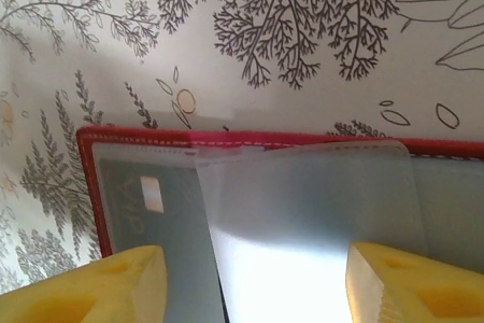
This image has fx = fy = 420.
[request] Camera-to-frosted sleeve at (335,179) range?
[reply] 94 millimeters
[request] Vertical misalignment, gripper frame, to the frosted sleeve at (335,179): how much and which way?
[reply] up: 16 millimeters
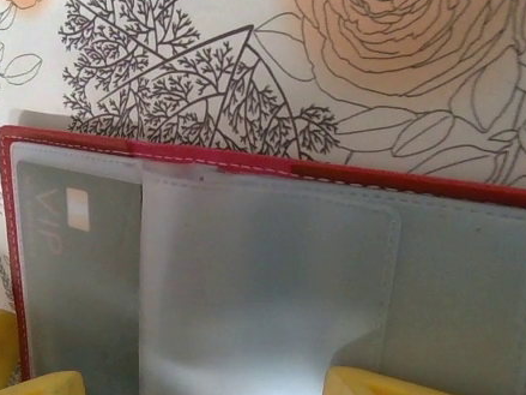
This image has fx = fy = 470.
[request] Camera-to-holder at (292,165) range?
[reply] 90 millimeters
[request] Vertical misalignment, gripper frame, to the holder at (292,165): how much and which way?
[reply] up: 42 millimeters
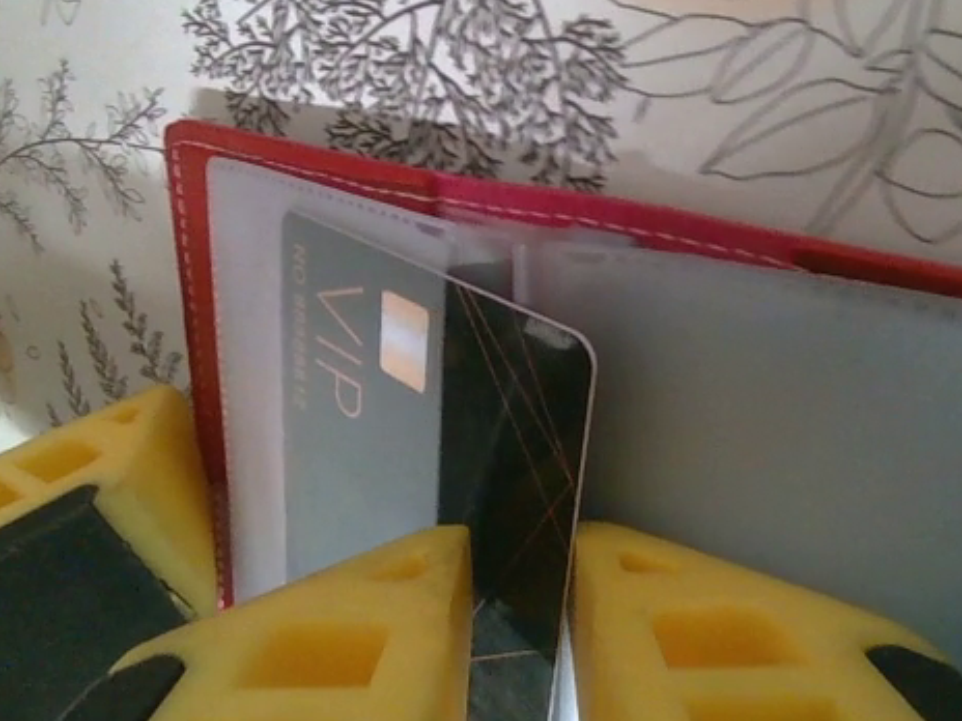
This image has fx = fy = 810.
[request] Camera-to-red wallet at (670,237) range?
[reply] 85 millimeters
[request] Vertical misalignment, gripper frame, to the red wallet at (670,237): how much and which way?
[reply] up: 37 millimeters
